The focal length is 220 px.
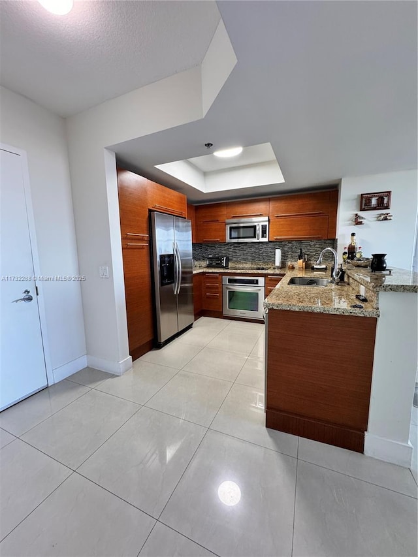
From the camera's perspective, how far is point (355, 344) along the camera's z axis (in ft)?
4.36

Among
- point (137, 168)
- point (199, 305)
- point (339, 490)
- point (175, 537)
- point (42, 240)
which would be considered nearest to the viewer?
point (175, 537)

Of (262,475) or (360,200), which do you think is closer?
(262,475)

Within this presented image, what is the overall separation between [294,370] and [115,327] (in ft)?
5.65

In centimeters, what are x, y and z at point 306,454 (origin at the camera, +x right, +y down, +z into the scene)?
(61, 111, 137)

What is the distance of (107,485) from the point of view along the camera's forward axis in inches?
47.3

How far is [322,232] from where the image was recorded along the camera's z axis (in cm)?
350

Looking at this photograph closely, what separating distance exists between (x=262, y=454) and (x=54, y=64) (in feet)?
9.72

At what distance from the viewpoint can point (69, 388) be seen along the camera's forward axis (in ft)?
6.88

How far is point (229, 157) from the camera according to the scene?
9.93 feet

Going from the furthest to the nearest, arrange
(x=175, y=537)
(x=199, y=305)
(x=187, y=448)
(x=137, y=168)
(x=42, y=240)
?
(x=199, y=305) → (x=137, y=168) → (x=42, y=240) → (x=187, y=448) → (x=175, y=537)

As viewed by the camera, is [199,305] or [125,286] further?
[199,305]

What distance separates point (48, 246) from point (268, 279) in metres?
2.97

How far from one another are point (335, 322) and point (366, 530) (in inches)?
37.3

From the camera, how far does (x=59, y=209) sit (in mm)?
2160

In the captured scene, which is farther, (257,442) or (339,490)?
(257,442)

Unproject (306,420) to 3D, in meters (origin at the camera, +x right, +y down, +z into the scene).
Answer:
(0.67, 0.97, 1.49)

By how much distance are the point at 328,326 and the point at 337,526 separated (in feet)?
3.07

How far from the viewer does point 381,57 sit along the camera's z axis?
1.10 metres

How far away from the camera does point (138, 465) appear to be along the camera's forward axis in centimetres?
132

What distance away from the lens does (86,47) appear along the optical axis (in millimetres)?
1396

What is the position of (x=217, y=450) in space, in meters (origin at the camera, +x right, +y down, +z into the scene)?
(0.05, 1.11, 1.40)

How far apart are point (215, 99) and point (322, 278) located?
215 centimetres
